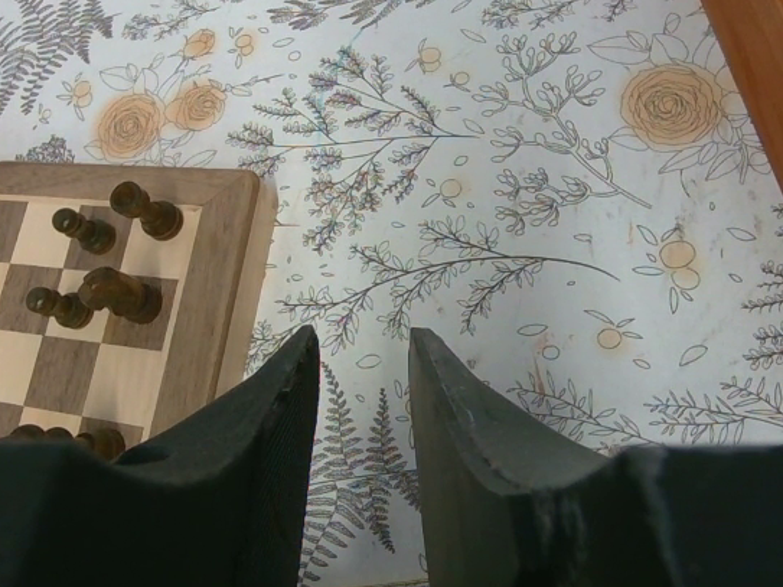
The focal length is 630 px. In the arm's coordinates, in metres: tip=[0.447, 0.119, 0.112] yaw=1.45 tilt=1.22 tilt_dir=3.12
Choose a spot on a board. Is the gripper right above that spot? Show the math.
Board: at (12, 371)
Spot straight below the gripper: (436, 397)
Offset right in the image ~ -0.181 m
Offset up in the image ~ 0.013 m
Image right, in the arm's axes = (cos(yaw), sin(yaw)) = (cos(1.45), sin(1.45)) = (0.121, 0.993)
Image up, in the arm's axes = (-sin(yaw), cos(yaw)) = (-0.993, 0.121)
Move = offset right * image right + offset up * image up = -0.181 * (0.121, 0.993) + 0.013 * (-0.993, 0.121) = (-0.035, -0.178) m
Goal = tip + move = (0.447, 0.119) + (-0.035, -0.178) = (0.412, -0.059) m
Length of the move = sqrt((-0.035)**2 + (-0.178)**2) = 0.181 m
Lined up (within 0.02 m)? 0.181 >= 0.02, so no
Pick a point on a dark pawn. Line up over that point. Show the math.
Dark pawn: at (160, 215)
Spot straight below the gripper: (436, 397)
Offset right in the image ~ -0.107 m
Offset up in the image ~ 0.074 m
Image right, in the arm's axes = (cos(yaw), sin(yaw)) = (cos(1.45), sin(1.45)) = (0.121, 0.993)
Image up, in the arm's axes = (-sin(yaw), cos(yaw)) = (-0.993, 0.121)
Move = offset right * image right + offset up * image up = -0.107 * (0.121, 0.993) + 0.074 * (-0.993, 0.121) = (-0.086, -0.097) m
Goal = tip + move = (0.447, 0.119) + (-0.086, -0.097) = (0.361, 0.022) m
Length of the move = sqrt((-0.086)**2 + (-0.097)**2) = 0.130 m
Already lined up (within 0.02 m)? 0.130 >= 0.02, so no
